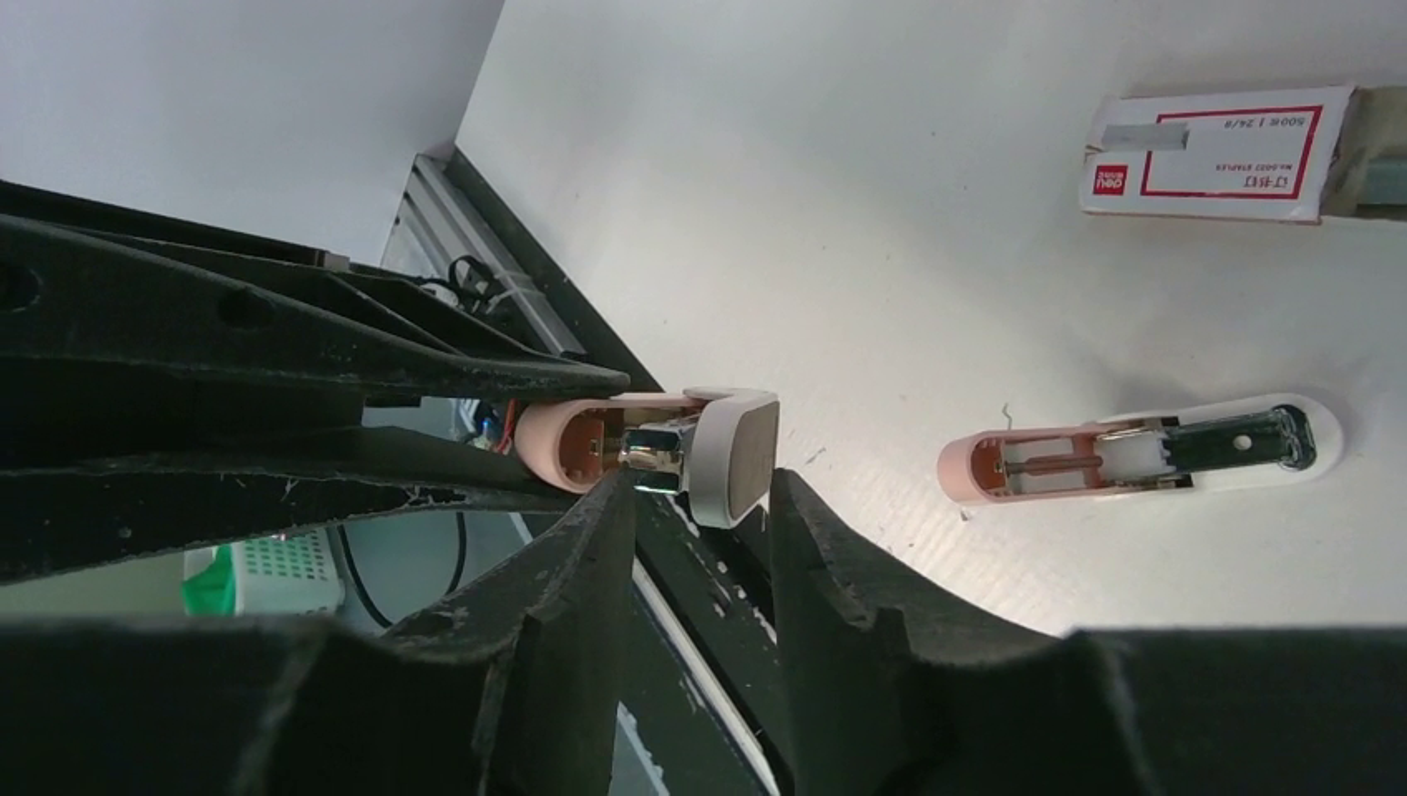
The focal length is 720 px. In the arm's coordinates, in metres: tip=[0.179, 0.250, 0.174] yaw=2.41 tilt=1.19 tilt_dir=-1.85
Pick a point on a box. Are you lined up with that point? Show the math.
Box: at (1220, 153)
Spot straight below the gripper: (716, 480)
Error right in the picture ~ 0.067 m
Error up in the picture ~ 0.099 m
Picture right, in the arm's axes = (cos(yaw), sin(yaw)) = (cos(2.41), sin(2.41)) = (-0.744, 0.668)
Picture up, in the arm's axes = (-sin(yaw), cos(yaw)) = (-0.668, -0.744)
Move = error right * picture right + error up * picture up = 0.067 * (-0.744, 0.668) + 0.099 * (-0.668, -0.744) = (-0.116, -0.029) m
Goal = tip + move = (0.179, 0.250) + (-0.116, -0.029) = (0.063, 0.221) m
Distance to move = sqrt((-0.116)**2 + (-0.029)**2) = 0.120 m
Lined up (within 0.02 m)? 0.120 >= 0.02, so no
